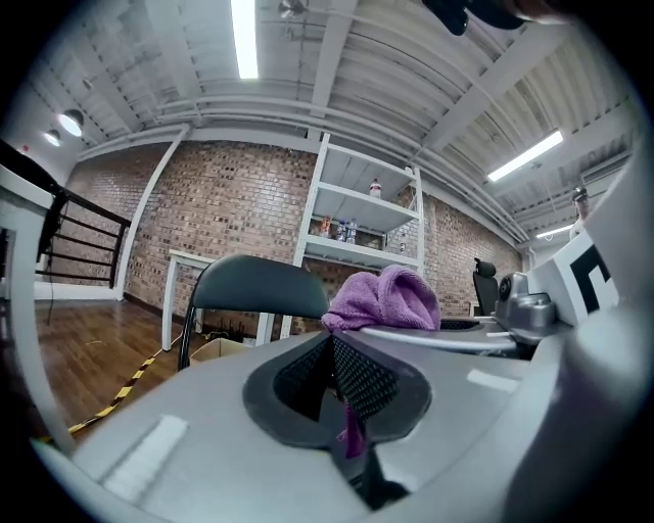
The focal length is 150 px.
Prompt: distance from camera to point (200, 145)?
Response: 1.518 metres.

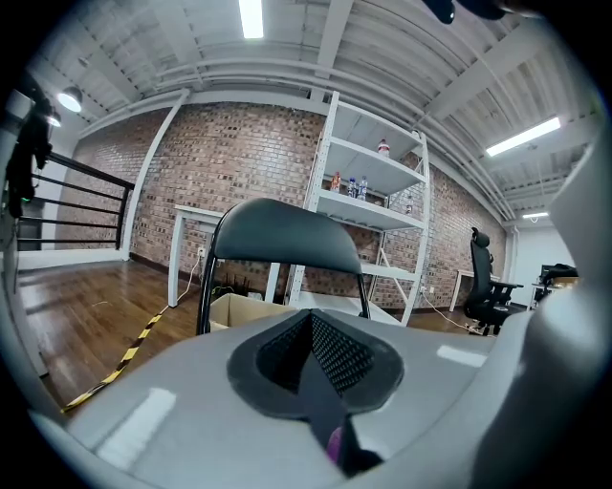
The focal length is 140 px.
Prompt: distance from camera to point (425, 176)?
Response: 1.026 metres.

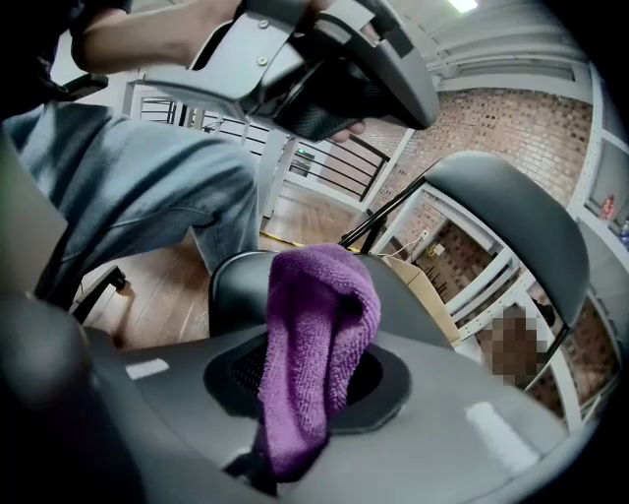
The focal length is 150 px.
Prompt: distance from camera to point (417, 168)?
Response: 1.599 metres.

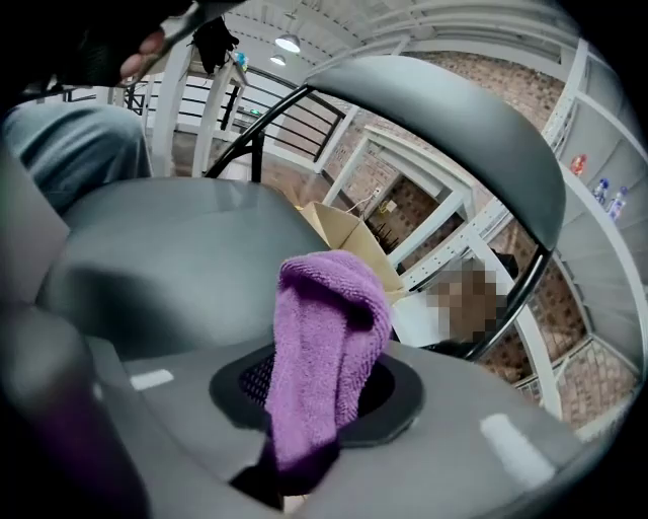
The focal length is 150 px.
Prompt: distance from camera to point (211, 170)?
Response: 0.232 metres.

